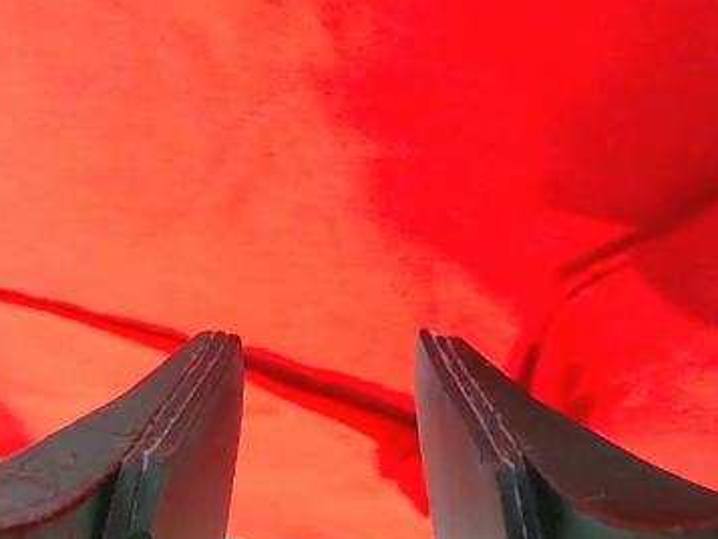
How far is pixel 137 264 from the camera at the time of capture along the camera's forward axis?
0.238 metres

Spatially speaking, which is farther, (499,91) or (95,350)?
(95,350)

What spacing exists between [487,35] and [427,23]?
0.038 ft

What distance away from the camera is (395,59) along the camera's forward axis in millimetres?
155

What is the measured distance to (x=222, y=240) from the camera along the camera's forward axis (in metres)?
0.213

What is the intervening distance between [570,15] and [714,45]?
24 mm

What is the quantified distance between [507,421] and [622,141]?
2.95 inches

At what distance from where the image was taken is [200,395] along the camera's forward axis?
110mm

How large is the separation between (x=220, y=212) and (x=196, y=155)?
0.69 inches

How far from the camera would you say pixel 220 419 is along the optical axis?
5.12 inches

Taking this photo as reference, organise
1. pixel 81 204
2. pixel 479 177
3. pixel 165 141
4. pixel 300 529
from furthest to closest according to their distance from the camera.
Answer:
pixel 300 529, pixel 81 204, pixel 165 141, pixel 479 177

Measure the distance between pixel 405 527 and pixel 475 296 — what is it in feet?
0.417

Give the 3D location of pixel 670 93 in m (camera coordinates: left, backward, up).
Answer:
(-0.054, -0.139, 0.031)

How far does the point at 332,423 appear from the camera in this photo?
0.250 m

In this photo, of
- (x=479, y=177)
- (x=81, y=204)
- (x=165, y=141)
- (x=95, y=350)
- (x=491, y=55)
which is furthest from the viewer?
(x=95, y=350)

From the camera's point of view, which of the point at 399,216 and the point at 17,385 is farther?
the point at 17,385

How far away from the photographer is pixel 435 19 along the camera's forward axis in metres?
0.145

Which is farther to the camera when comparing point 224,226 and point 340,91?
point 224,226

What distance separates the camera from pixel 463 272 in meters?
0.188

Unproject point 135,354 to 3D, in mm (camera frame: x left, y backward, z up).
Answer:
(77, -273, -30)

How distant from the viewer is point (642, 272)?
164 millimetres

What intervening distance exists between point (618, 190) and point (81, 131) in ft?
0.445

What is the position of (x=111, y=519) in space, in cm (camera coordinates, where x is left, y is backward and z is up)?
(2.2, -7.0, -2.2)
